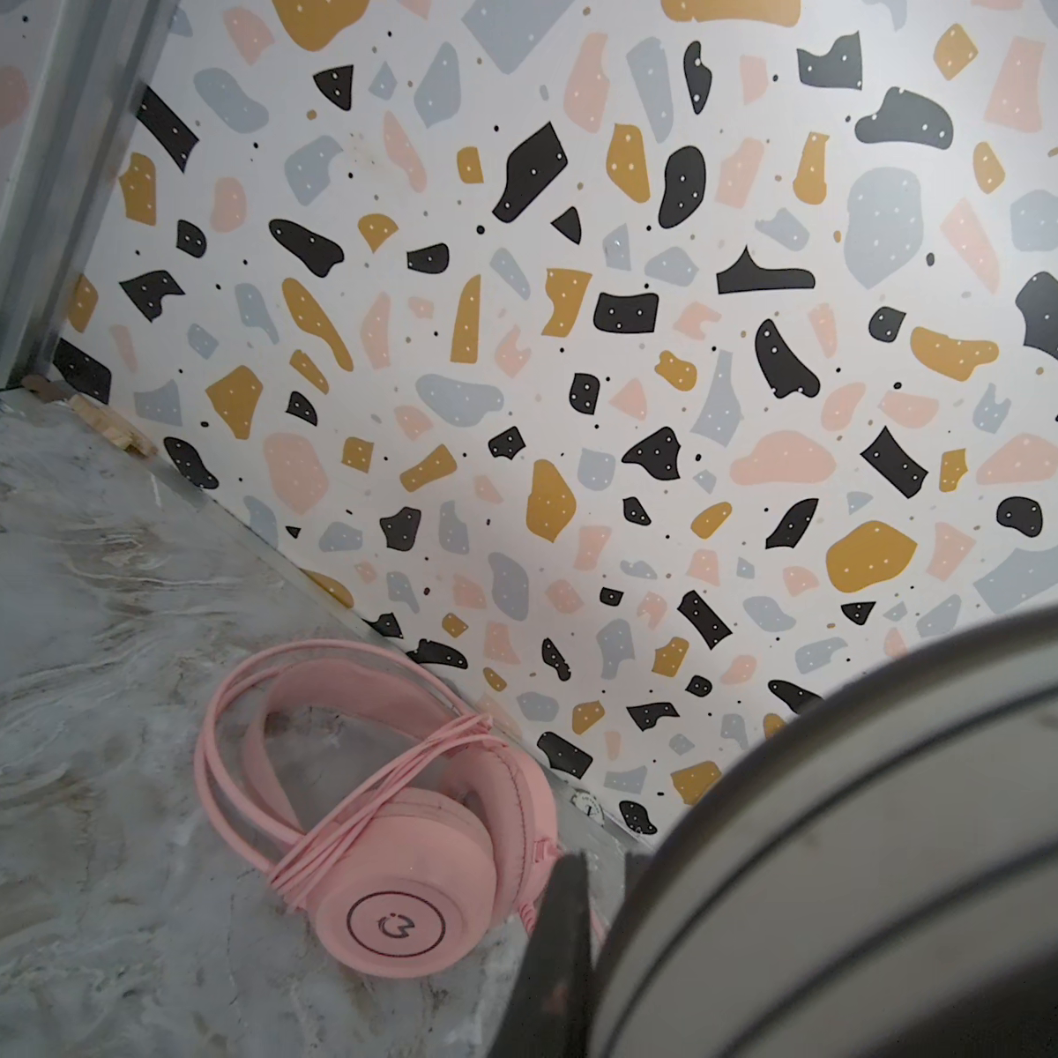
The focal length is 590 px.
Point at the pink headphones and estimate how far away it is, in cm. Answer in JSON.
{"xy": [410, 868], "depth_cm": 30.6}
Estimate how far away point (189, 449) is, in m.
0.482
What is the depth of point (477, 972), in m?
0.387
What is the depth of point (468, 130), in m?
0.372
